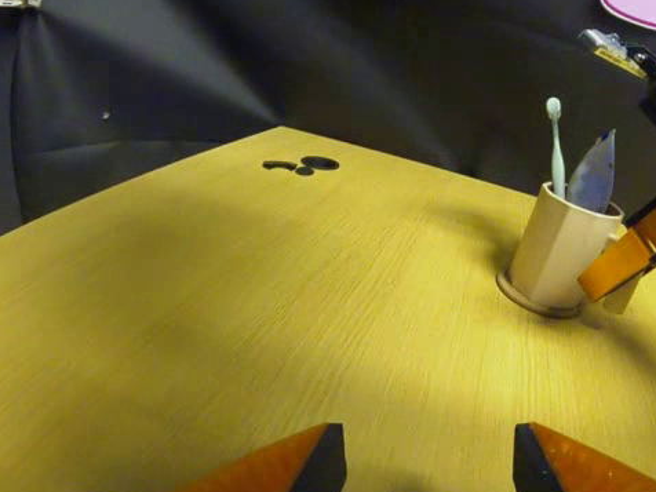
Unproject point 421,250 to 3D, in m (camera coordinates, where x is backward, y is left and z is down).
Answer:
(-0.428, -0.091, 0.005)

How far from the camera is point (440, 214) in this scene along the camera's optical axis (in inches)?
20.22

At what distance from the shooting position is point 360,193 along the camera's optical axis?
531 mm

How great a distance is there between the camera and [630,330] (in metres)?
0.328

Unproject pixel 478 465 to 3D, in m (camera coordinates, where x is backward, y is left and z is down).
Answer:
(-0.206, -0.075, 0.139)

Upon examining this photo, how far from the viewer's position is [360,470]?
0.661 ft

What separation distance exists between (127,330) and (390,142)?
52.0 centimetres

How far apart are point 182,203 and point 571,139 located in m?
0.520

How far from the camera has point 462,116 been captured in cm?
59.3

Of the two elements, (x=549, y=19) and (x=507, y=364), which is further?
(x=549, y=19)

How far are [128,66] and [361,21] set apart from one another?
37.5 centimetres

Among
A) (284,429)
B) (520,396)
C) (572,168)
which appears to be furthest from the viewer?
(572,168)

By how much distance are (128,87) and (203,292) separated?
50.2 centimetres

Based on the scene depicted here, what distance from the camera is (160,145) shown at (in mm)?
695

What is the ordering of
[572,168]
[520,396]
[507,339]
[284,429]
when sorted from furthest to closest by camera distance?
[572,168], [507,339], [520,396], [284,429]

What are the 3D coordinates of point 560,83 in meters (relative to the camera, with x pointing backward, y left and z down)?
(-0.500, -0.303, -0.256)

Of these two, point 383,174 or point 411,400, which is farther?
point 383,174

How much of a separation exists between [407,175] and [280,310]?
36.9cm

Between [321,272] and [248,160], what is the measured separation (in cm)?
28.0

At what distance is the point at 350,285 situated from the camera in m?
0.356

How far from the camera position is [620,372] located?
0.276 meters

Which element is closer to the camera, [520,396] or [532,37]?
[520,396]

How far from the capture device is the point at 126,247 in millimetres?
357
